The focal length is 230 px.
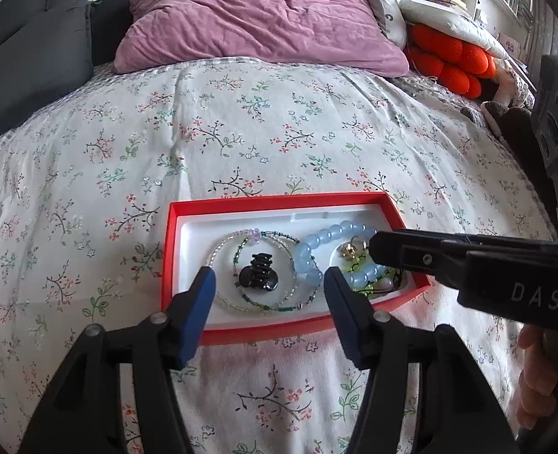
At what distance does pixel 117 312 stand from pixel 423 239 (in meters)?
0.211

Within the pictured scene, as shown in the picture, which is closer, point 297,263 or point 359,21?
point 297,263

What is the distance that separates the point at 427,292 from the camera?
0.190 m

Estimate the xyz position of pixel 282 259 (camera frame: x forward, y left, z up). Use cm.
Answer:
(16.4, -0.3, -2.2)

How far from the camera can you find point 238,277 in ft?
0.495

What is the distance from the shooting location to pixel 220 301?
141mm

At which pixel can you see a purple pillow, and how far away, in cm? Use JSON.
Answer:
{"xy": [255, 15], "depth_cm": 38.2}

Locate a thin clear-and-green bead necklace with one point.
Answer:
(225, 246)

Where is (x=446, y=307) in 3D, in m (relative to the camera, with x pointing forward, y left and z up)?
(0.179, -0.166, -0.081)

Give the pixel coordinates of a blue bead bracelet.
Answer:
[318,238]

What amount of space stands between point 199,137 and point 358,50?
51.9cm

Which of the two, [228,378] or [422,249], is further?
[228,378]

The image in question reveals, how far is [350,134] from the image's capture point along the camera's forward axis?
308mm

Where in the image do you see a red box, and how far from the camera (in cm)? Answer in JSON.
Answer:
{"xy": [168, 248], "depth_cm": 13.7}

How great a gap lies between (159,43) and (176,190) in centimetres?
41.7

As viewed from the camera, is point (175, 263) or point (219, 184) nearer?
point (175, 263)

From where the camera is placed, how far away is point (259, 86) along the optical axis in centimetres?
31.2

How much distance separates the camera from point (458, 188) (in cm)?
28.4

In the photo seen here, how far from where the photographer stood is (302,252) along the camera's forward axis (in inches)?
6.34

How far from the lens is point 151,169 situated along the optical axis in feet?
0.765

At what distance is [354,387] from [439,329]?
11.4 cm
